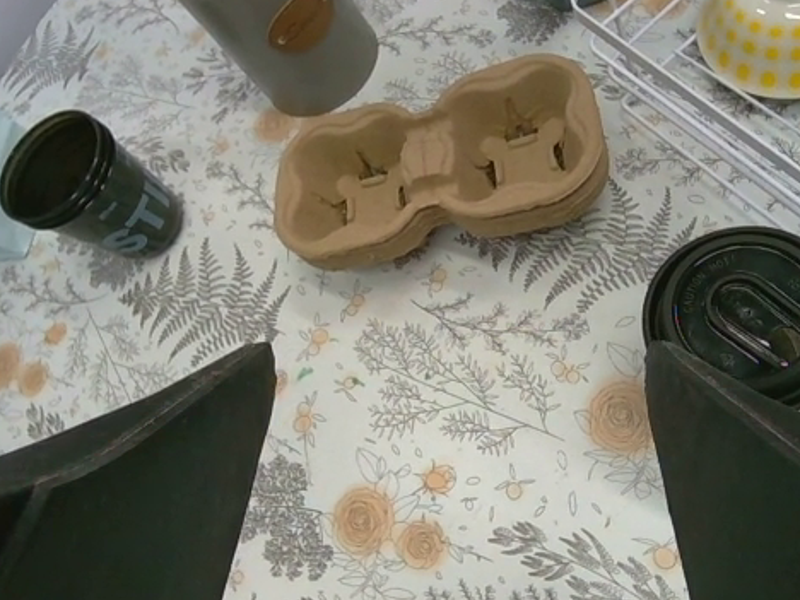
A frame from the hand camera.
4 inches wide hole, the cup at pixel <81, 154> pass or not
Yep
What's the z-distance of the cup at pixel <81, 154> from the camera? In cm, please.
50 centimeters
